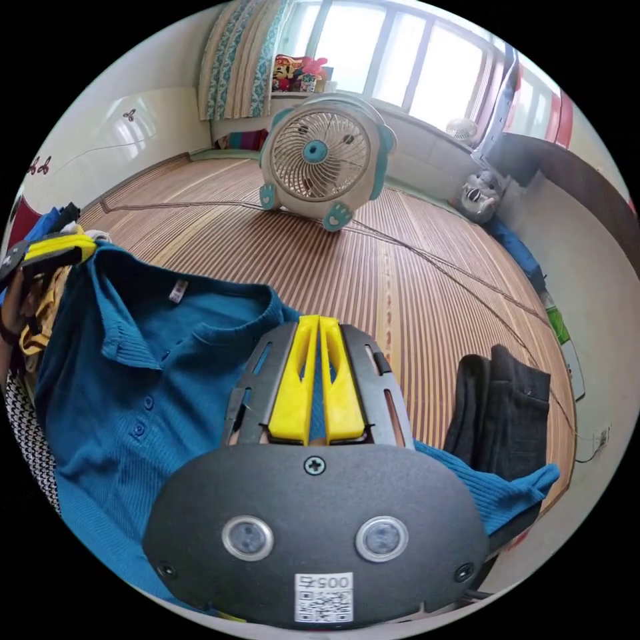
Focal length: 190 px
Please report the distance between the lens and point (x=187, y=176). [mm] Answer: 535 mm
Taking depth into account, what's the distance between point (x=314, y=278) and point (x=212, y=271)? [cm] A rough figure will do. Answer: 16 cm
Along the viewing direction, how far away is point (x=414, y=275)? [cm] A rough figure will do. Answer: 32 cm
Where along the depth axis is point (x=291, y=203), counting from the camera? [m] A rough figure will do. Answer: 0.34 m
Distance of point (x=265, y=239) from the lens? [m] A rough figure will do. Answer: 0.31 m
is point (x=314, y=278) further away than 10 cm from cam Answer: Yes
